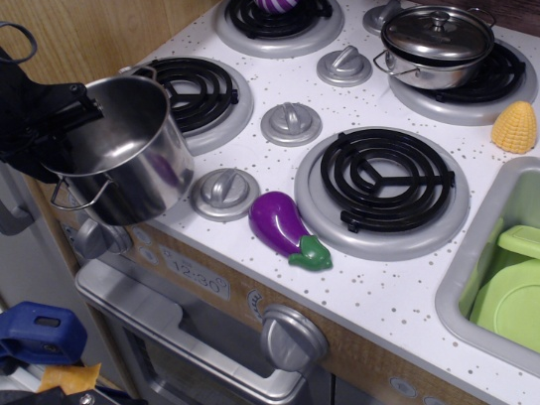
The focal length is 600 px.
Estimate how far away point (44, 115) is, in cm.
38.6
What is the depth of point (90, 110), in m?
0.41
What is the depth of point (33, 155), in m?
0.42
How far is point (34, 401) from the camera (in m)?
0.21
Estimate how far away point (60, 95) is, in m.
0.39
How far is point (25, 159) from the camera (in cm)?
40.5
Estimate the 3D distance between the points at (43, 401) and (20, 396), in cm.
6.2
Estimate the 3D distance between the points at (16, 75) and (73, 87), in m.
0.04
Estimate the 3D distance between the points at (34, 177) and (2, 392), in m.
0.20
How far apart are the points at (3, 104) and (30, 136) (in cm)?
4.3
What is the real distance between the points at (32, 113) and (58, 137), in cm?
2.2
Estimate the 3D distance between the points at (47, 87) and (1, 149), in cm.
5.1
